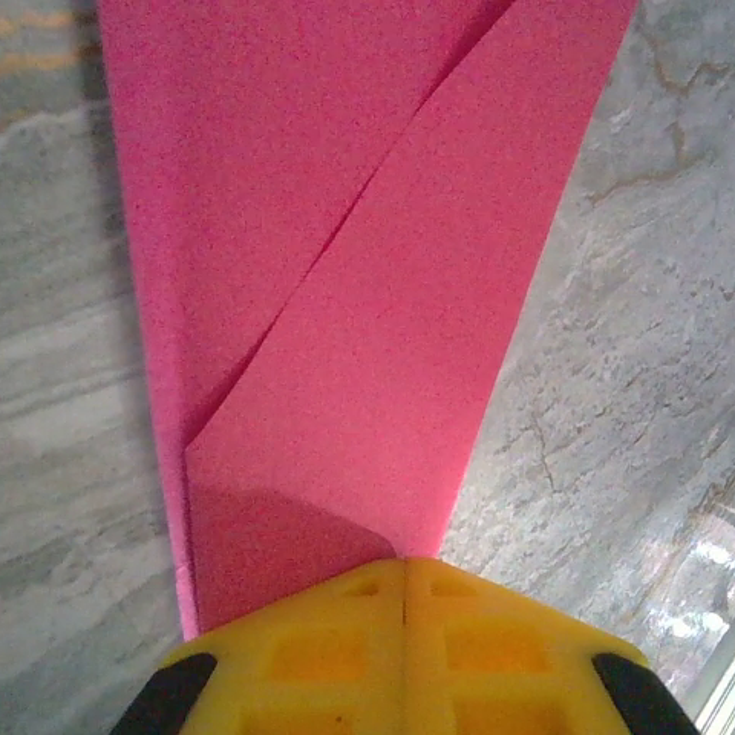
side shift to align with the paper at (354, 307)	0.006 m to the left
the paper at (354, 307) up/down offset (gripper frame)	0.047 m up
